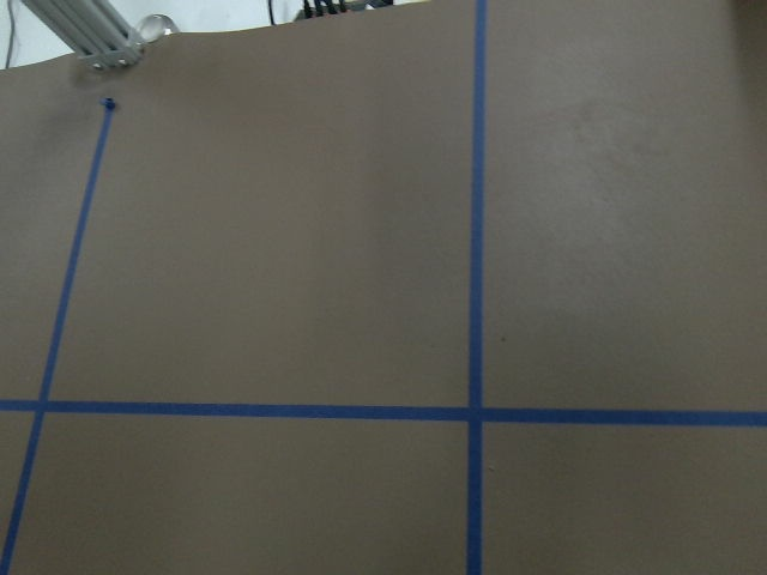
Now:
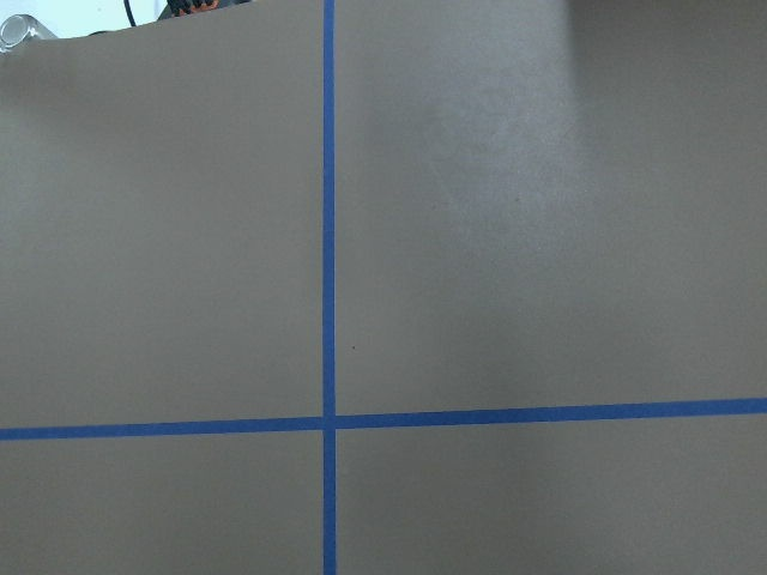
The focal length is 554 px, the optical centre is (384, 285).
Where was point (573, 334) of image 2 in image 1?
[748, 339]
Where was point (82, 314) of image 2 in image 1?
[217, 291]
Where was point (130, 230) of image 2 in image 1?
[269, 213]
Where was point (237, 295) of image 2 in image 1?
[379, 280]
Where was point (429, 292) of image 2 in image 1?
[586, 288]
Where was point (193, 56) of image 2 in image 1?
[340, 52]
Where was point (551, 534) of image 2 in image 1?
[727, 550]
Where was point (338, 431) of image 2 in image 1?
[485, 424]
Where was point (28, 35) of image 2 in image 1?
[163, 33]
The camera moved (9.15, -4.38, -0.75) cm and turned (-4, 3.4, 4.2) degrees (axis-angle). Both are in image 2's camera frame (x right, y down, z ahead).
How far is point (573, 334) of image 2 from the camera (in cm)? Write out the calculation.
In image 1: (748, 339)
Lens distortion: small
Without the rotation = (748, 339) rotated by (4, -3.4, -4.2) degrees = (703, 274)
Disparity in x = 703 - 573 = 130 px
Pixels from centre = 703 - 384 = 319 px
Depth = (focal length * move right - pixels from centre * move ahead) / disparity = (554 * 9.15 - 319 * (-0.75)) / 130 = (5069.1 - (-239.25)) / 130 = 5308.35 / 130 = 40.8 cm
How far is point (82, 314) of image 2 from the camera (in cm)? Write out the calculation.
In image 1: (217, 291)
Lens distortion: small
Without the rotation = (217, 291) rotated by (4, -3.4, -4.2) degrees = (180, 266)
Disparity in x = 180 - 82 = 98 px
Pixels from centre = 180 - 384 = -204 px
Depth = (focal length * move right - pixels from centre * move ahead) / disparity = (554 * 9.15 - (-204) * (-0.75)) / 98 = (5069.1 - 153) / 98 = 4916.1 / 98 = 50.2 cm
